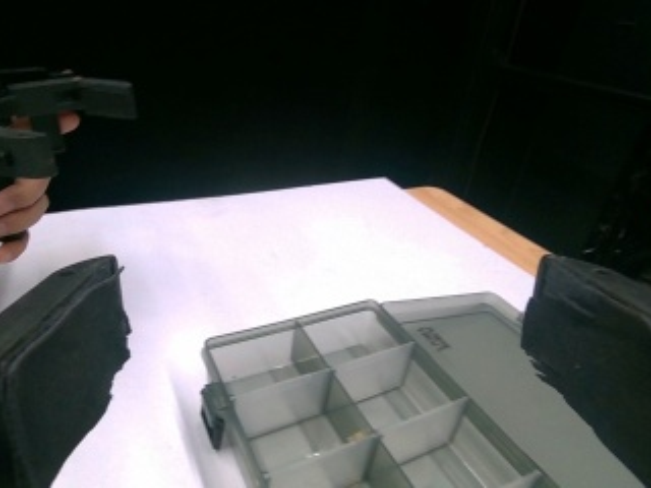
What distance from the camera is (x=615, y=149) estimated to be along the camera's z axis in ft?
4.68

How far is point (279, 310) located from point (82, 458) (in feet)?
0.59

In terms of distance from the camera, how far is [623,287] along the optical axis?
76 millimetres

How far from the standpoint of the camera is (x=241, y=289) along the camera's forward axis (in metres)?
0.39

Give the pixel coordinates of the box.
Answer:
[363,405]

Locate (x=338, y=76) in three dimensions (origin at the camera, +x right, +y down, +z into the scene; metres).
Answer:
(0.029, -0.401, 1.062)

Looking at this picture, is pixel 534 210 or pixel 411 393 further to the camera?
pixel 534 210

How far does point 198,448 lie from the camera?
25.2 cm

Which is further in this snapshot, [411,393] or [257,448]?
[411,393]

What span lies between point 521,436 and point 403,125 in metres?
1.10

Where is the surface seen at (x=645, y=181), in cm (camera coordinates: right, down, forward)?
(117.2, -22.8, 173.4)

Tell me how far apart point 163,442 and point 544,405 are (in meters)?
0.25

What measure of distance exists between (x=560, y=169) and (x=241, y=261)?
4.685 ft

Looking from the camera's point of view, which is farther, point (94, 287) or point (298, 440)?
point (298, 440)

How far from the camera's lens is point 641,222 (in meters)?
1.74

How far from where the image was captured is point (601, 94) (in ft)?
3.63

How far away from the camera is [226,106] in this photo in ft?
3.05

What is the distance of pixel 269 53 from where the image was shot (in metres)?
0.93
